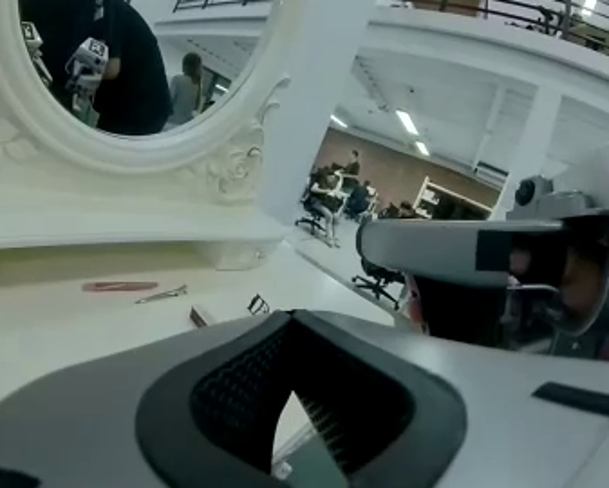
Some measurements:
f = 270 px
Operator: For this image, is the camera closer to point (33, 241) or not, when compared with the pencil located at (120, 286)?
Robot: yes
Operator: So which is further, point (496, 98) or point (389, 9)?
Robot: point (496, 98)
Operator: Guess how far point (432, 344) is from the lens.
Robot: around 0.3 feet
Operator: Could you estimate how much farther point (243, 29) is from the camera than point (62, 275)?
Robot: around 9.5 feet
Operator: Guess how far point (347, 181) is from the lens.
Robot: around 14.8 feet
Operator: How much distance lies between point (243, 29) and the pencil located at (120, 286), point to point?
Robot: around 14.3 feet
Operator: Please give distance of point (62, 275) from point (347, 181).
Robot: around 14.7 feet
